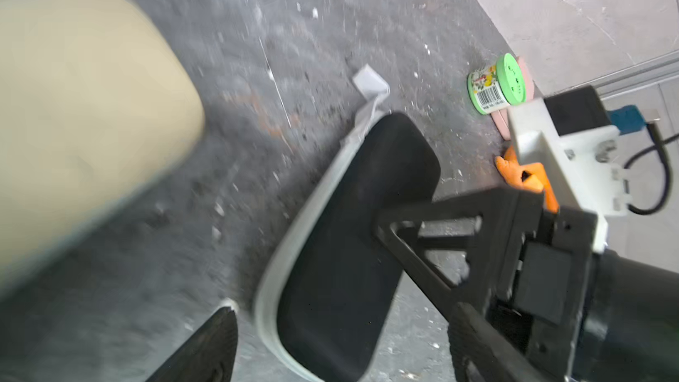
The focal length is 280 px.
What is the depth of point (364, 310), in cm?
16.6
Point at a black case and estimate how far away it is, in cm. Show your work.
Location: (334, 232)
Opposite edges: (296, 373), (394, 112)
Apparent size = √((394 − 296)² + (373 − 112)²) = 279 px
True size ≈ 16.8 cm
Depth = focal length × true size / apparent size = 280 × 16.8 / 279 = 16.9 cm
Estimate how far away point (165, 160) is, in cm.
11.5
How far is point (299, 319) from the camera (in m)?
0.139
